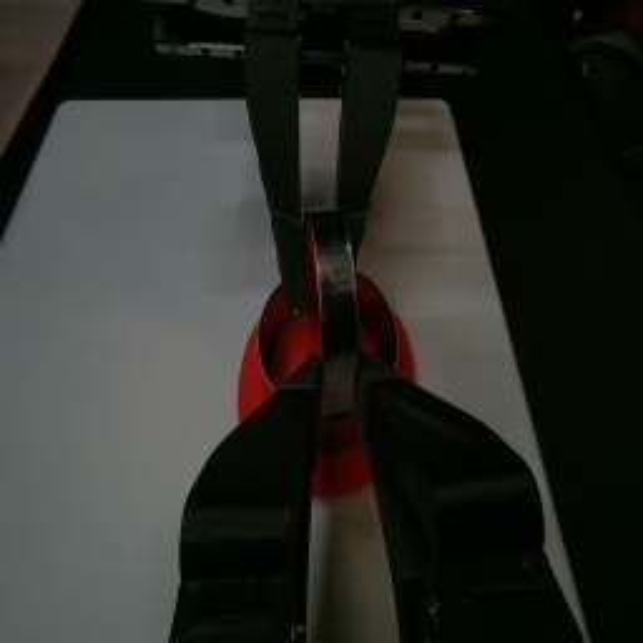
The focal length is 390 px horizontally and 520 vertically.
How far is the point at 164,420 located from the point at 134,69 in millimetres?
176

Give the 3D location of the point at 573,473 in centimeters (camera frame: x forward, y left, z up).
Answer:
(13.9, -9.1, -4.1)

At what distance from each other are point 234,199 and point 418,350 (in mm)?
101

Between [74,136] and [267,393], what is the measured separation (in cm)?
16.5

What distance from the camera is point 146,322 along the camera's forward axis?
0.529 ft

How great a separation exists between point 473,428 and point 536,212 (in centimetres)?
13.1

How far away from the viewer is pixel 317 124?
21.2 cm

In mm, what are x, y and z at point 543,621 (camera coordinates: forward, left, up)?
(63, -36, -37)

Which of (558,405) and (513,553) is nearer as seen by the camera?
(513,553)

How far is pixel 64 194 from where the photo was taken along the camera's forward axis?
0.620 ft

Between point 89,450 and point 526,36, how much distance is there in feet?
0.963

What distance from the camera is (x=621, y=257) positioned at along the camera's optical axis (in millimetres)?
176

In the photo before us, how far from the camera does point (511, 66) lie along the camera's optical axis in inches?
9.20

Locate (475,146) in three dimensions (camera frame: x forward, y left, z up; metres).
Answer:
(0.206, -0.082, 0.070)

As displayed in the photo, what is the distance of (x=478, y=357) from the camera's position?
15.5 cm

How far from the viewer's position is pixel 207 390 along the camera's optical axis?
150mm

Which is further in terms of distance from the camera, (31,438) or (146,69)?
(146,69)

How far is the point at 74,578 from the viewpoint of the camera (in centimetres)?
12.4

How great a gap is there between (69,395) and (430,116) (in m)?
0.200

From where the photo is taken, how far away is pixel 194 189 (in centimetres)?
19.1

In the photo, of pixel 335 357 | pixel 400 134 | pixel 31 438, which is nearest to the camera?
pixel 335 357

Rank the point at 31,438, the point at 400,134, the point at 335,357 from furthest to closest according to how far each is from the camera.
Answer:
the point at 400,134
the point at 31,438
the point at 335,357
